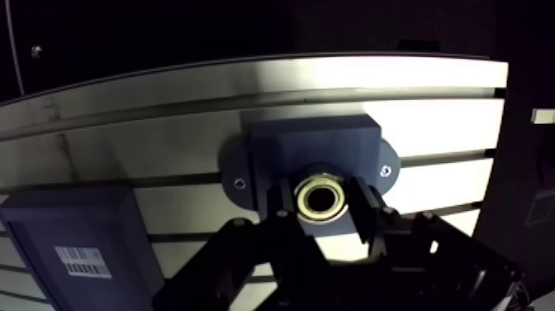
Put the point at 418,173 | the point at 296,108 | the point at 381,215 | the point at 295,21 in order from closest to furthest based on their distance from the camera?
the point at 381,215, the point at 295,21, the point at 296,108, the point at 418,173

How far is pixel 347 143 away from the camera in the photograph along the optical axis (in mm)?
175

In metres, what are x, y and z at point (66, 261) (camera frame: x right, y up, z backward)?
(-0.182, -0.094, -0.237)

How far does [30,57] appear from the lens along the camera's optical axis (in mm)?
170

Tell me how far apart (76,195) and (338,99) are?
0.193 meters

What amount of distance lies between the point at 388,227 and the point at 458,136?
13.1cm

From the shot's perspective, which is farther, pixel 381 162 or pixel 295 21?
pixel 381 162

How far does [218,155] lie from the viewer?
204 millimetres

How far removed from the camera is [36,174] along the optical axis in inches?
8.12

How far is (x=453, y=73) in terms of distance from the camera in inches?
7.16

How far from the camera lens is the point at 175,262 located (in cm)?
24.4

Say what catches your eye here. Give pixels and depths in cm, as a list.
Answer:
- housing (314, 142): 17.5 cm

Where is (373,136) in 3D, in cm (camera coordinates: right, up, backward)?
(6.1, 1.3, -17.3)

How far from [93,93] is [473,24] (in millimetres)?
260

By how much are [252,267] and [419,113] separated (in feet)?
0.487

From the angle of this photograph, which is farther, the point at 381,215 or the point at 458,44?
the point at 458,44

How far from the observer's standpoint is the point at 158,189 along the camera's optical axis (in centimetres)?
21.4

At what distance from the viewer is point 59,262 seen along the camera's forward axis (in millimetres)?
238
